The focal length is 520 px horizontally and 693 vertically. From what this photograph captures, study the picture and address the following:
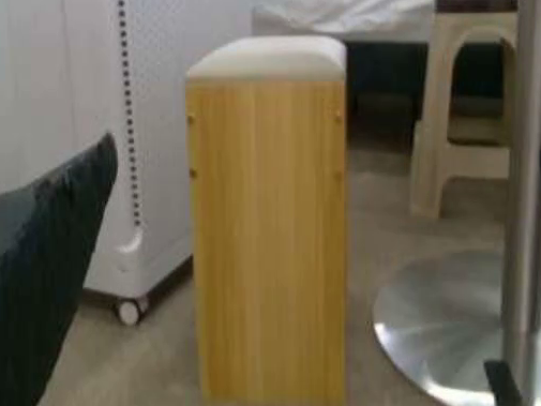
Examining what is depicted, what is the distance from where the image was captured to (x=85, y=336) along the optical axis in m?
1.038

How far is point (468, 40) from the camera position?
4.622ft

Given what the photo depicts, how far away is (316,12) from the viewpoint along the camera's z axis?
6.367 feet

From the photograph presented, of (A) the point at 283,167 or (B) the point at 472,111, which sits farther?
(B) the point at 472,111

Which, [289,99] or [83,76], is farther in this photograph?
[83,76]

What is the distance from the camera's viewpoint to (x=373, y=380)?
2.885 ft

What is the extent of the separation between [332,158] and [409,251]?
0.608 meters

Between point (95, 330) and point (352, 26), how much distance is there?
4.153ft

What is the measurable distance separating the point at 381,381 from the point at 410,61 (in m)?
1.232

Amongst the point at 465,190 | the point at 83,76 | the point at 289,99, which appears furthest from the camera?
the point at 465,190

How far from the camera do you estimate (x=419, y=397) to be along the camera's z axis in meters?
0.836

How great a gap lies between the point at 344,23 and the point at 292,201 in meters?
1.275

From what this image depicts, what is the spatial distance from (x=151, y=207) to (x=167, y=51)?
0.235 m

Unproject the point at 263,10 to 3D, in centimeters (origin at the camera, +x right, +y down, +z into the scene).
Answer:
(-2.6, -57.5, 202.4)

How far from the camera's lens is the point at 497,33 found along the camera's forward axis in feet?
4.463

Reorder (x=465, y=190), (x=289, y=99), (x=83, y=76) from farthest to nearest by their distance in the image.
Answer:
(x=465, y=190) > (x=83, y=76) > (x=289, y=99)

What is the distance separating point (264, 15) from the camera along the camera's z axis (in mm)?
2027

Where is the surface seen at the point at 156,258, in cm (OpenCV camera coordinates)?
(-22.8, 8.2, 107.4)

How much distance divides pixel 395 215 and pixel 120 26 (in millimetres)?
861

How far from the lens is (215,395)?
0.863m

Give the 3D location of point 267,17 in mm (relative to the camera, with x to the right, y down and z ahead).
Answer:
(-9, -551, 2022)

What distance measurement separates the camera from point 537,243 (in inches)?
35.12

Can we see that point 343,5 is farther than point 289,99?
Yes
